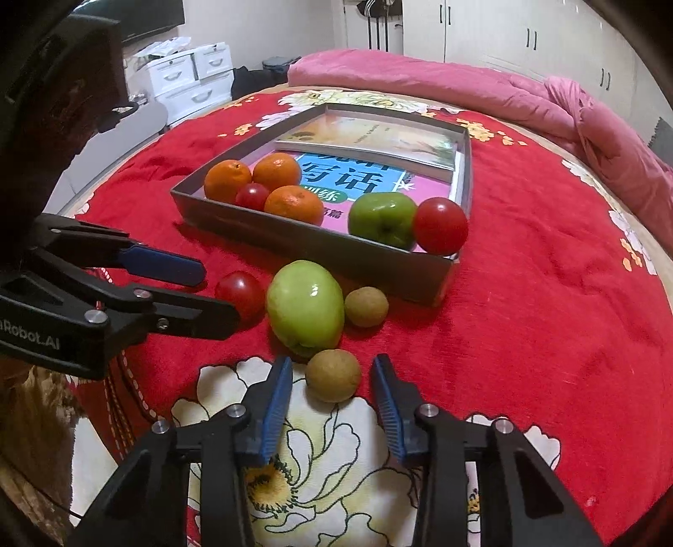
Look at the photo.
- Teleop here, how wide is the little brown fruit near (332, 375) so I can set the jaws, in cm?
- Maybe 2.5 centimeters.
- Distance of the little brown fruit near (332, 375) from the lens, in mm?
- Maybe 107 millimeters.
